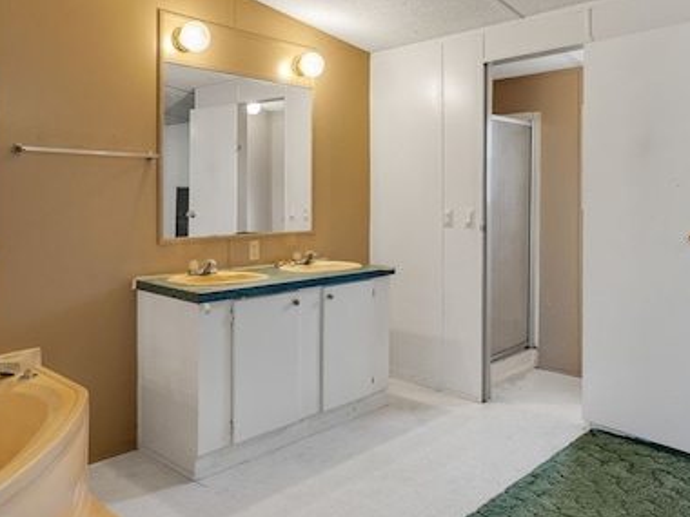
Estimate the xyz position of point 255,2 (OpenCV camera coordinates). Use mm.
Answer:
(-540, -1535, 3492)

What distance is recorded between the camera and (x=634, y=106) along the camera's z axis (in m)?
3.06

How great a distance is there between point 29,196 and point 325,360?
170 cm

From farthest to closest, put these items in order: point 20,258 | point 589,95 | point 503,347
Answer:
1. point 503,347
2. point 589,95
3. point 20,258

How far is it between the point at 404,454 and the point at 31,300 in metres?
1.93

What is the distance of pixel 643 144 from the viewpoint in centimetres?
306

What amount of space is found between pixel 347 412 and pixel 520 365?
5.71ft

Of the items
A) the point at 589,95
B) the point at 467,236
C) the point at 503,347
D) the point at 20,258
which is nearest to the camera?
the point at 20,258

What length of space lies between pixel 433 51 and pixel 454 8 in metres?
0.54

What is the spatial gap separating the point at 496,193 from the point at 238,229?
6.49 ft

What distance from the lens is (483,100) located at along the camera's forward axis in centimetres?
374

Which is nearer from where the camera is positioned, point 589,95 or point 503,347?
point 589,95

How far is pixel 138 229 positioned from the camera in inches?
122

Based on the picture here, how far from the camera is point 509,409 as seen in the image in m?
3.79

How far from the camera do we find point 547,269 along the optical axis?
4.67 meters

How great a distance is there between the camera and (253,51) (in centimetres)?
352

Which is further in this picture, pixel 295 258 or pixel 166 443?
pixel 295 258

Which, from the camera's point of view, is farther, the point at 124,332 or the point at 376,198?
the point at 376,198

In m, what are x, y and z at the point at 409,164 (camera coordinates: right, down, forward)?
(0.44, -0.66, 4.14)

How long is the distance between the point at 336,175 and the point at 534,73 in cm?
182

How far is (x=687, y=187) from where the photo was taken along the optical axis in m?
2.93

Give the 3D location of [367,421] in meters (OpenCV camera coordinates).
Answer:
(0.13, 0.93, 3.55)

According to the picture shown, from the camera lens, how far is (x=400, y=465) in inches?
118
